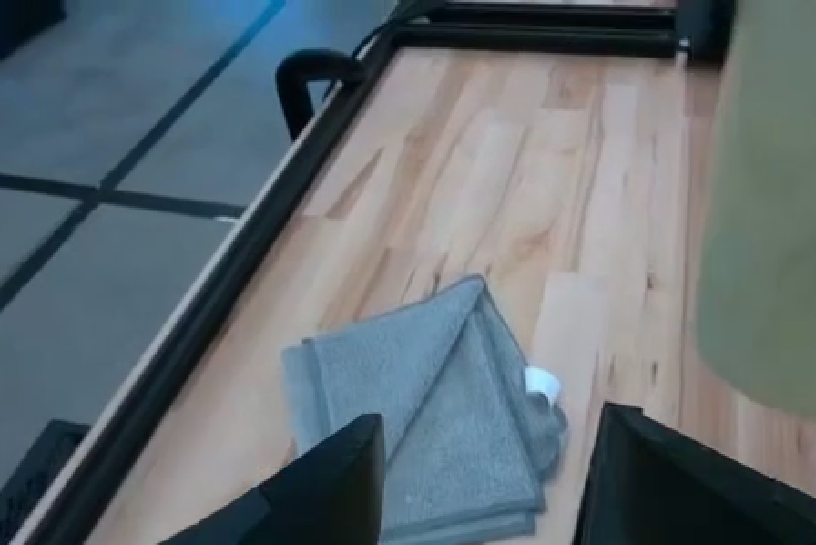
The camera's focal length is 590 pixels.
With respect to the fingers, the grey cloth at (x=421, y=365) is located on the left.
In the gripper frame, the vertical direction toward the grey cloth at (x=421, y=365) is down.
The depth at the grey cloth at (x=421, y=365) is 37.9 cm.
